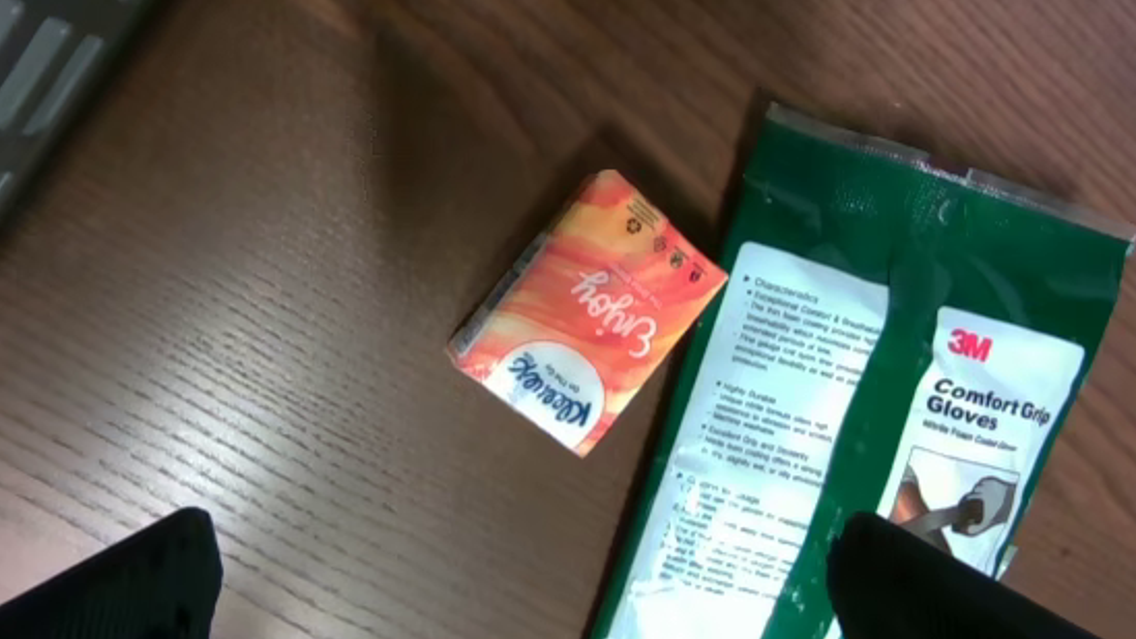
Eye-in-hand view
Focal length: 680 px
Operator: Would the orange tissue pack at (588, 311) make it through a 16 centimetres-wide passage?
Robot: Yes.
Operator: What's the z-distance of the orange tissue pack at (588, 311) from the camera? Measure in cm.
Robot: The orange tissue pack at (588, 311) lies at roughly 20.2 centimetres from the camera.
